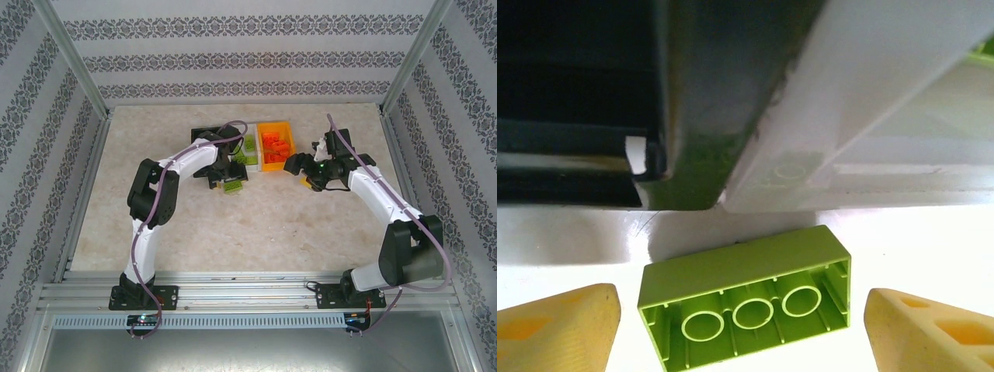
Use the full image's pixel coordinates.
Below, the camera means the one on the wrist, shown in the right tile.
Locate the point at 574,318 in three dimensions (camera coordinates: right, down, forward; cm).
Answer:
(-3.9, 3.0, 7.1)

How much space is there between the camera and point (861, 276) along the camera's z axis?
5.00 inches

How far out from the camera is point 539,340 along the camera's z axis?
6.0cm

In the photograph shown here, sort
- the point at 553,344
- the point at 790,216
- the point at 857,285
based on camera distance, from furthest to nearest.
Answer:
the point at 857,285
the point at 790,216
the point at 553,344

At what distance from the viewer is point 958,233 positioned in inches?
4.99

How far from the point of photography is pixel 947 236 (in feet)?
0.41

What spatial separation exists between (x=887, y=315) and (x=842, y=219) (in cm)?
3.9

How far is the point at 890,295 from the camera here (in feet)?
0.27

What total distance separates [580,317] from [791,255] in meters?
0.06

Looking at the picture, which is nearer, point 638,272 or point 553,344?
point 553,344

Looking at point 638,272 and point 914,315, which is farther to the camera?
point 638,272

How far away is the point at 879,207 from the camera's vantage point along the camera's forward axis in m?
0.12

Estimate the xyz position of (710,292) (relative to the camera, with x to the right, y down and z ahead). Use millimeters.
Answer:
(-9, 29, 86)

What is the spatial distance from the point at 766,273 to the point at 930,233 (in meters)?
0.08

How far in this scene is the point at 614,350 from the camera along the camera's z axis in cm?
12.0

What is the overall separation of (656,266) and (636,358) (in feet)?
0.17

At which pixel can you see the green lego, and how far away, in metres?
[746, 299], 0.092 metres

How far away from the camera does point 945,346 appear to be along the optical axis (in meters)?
0.06
